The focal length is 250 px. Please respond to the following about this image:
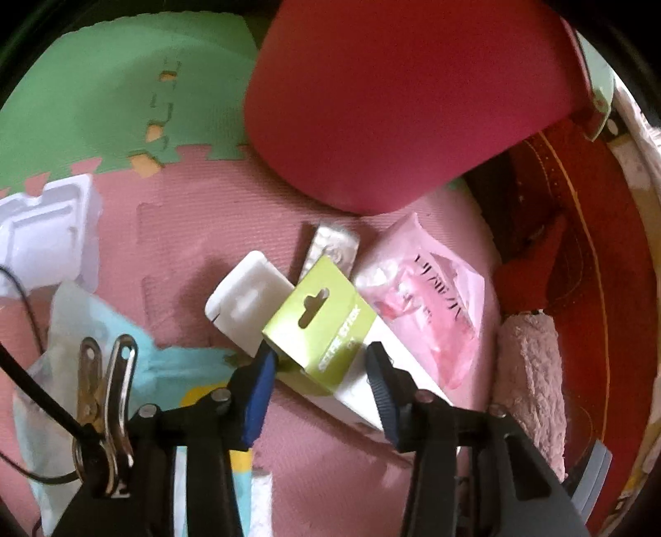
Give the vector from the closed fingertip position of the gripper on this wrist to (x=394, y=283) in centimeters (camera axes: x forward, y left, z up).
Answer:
(3.1, -4.9, 3.3)

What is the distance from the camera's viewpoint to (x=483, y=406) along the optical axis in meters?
0.260

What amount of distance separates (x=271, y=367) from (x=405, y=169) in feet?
0.452

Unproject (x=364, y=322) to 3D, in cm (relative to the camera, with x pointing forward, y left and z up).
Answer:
(12.4, -2.2, -2.1)

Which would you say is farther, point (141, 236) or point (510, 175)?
point (510, 175)

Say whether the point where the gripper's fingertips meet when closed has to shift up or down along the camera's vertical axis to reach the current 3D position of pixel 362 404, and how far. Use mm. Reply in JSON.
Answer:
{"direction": "down", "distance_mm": 27}

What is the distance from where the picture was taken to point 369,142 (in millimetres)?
127

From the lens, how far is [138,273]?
0.436ft

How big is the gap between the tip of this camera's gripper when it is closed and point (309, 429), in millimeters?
74

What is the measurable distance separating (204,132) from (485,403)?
17.95 inches

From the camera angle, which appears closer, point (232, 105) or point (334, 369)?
point (334, 369)

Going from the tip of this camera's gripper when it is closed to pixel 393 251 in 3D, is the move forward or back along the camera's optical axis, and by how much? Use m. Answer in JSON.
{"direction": "forward", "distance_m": 0.041}

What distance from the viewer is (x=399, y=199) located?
185mm

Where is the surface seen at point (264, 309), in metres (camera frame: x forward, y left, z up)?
(0.133, 0.030, -0.015)

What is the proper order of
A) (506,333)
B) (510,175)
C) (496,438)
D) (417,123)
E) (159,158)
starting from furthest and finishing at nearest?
(510,175) → (506,333) → (159,158) → (417,123) → (496,438)

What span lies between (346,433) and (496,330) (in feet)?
0.990

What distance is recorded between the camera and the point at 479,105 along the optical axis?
8.1 cm

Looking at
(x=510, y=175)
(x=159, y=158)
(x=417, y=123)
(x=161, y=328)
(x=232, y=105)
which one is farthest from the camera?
(x=510, y=175)

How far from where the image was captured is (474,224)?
14.78 inches

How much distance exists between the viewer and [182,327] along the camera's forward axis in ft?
0.456

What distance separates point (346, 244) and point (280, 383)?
121 millimetres

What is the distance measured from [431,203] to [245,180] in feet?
0.816

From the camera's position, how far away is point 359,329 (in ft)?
0.399

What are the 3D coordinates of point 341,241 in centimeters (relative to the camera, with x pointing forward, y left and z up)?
(20.7, -1.8, 3.3)

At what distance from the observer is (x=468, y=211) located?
378 millimetres

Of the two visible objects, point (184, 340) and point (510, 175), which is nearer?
point (184, 340)

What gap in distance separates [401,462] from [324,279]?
192 mm
